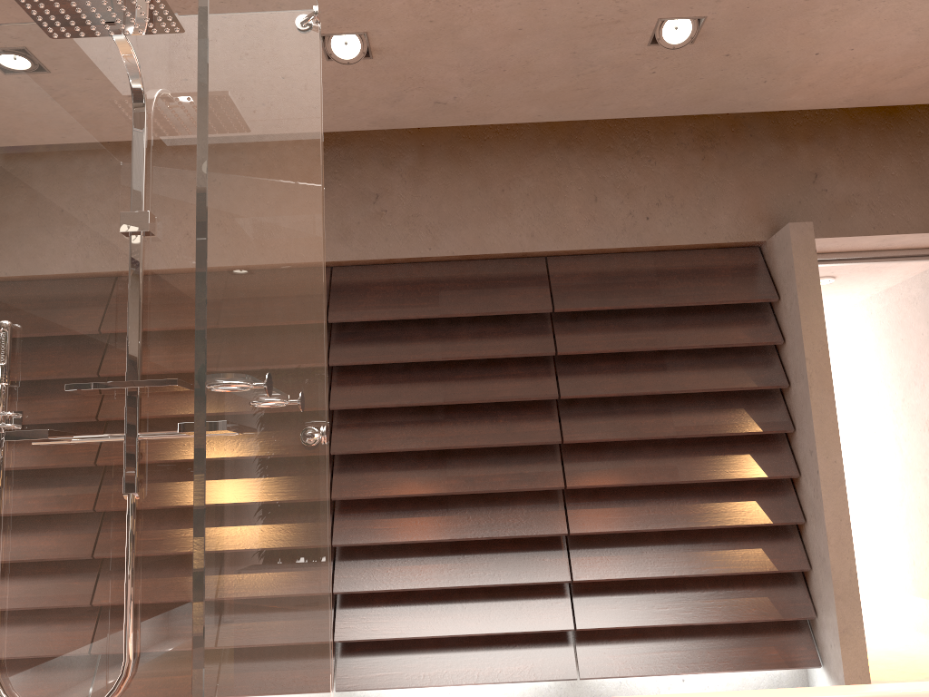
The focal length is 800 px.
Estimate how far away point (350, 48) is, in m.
2.741
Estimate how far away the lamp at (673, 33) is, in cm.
280.0
